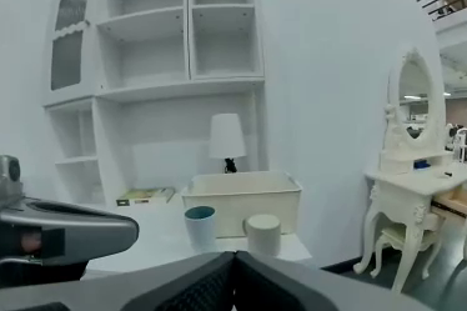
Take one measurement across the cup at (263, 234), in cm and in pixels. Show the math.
Actual span ≈ 8.1 cm
Endpoints: (246, 234), (280, 234)
Span in the image = 280 - 246 = 34 px
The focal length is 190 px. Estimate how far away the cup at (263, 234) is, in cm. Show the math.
Depth = focal length × actual span / span in the image = 190 × 8.1 / 34 = 45.3 cm
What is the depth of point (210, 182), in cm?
75.9
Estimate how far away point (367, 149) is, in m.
1.081
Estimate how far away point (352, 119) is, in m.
1.036
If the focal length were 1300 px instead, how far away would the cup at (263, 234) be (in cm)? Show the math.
Depth = focal length × actual span / span in the image = 1300 × 8.1 / 34 = 309.7 cm
